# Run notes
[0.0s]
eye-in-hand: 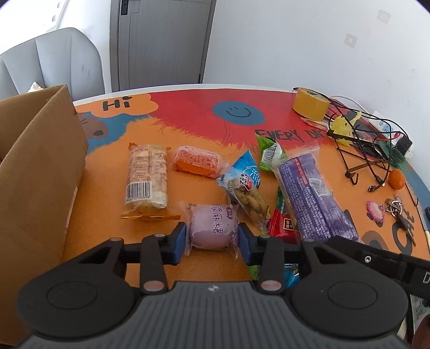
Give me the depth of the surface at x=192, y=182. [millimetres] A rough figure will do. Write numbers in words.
two hundred fifteen millimetres
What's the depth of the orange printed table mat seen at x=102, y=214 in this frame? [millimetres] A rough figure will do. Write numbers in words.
one hundred sixty-eight millimetres
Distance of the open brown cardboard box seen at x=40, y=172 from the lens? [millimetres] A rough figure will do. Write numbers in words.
ninety-eight millimetres
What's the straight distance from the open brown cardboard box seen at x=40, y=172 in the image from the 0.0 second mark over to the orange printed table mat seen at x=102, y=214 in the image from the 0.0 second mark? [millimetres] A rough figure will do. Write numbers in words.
eighty-one millimetres
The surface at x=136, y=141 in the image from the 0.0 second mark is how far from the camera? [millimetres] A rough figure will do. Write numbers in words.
two hundred forty-eight millimetres
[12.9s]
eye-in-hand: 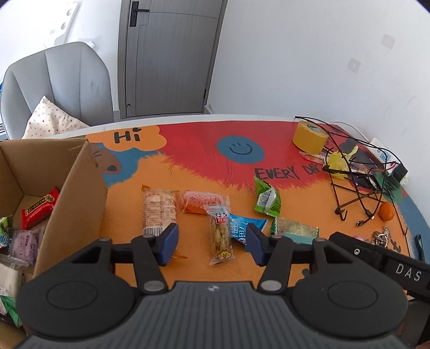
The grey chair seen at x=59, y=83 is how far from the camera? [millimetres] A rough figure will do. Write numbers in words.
five hundred forty-one millimetres
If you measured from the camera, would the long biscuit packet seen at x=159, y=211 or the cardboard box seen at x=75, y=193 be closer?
the cardboard box
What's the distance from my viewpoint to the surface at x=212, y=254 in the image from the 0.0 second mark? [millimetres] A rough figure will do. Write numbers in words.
one hundred sixty-three millimetres
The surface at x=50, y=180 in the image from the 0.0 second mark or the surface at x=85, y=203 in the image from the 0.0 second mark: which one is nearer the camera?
the surface at x=50, y=180 in the image from the 0.0 second mark
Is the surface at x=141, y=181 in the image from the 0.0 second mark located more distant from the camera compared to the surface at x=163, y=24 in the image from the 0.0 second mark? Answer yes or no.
no
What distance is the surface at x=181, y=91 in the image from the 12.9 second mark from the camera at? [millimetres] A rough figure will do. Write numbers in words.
one thousand seven hundred ninety-three millimetres
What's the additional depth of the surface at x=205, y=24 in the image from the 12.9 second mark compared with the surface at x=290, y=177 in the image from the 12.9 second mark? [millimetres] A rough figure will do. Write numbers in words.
one thousand seventeen millimetres
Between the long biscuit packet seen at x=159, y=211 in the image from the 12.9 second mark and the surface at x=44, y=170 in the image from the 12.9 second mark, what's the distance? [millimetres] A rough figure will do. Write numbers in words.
one hundred fifty-eight millimetres
